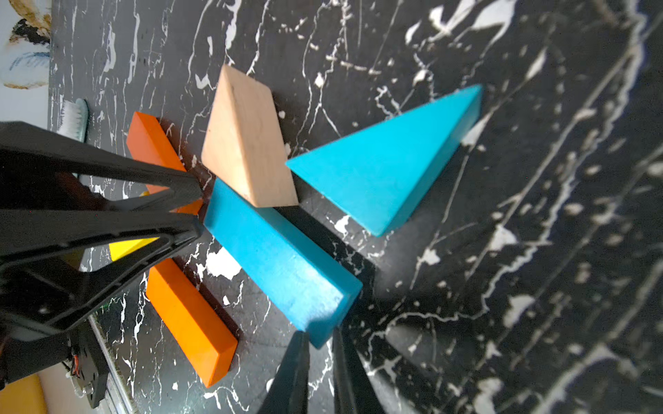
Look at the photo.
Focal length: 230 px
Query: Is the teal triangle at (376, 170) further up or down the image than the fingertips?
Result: In the image, the teal triangle at (376, 170) appears further up.
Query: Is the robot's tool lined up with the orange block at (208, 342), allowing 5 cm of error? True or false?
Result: False
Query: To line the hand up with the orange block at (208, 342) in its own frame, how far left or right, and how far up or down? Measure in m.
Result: Go 0.067 m to the left and 0.038 m down.
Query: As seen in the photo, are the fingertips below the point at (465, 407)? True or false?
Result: False.
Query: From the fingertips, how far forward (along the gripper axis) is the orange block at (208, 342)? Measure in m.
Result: The orange block at (208, 342) is 0.026 m ahead.
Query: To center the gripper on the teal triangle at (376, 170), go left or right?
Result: It's right for the teal triangle at (376, 170).
